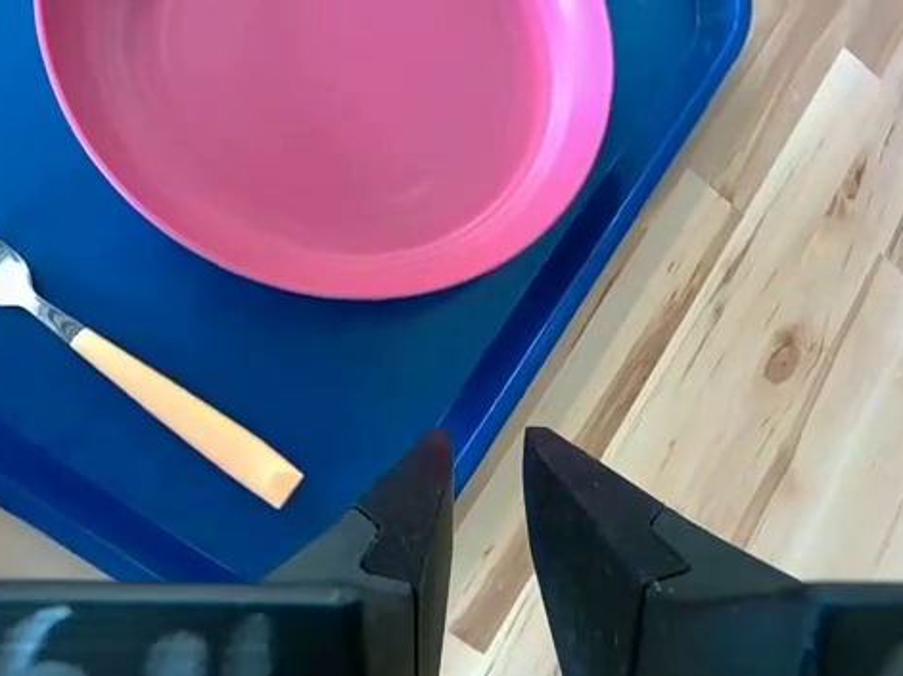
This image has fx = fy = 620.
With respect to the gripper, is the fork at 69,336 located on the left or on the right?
left
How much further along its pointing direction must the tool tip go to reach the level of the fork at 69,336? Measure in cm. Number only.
14.7
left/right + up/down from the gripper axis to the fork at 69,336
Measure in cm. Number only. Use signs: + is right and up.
-16.4, -2.7
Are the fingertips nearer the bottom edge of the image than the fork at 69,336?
yes
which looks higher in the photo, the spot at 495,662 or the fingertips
the fingertips
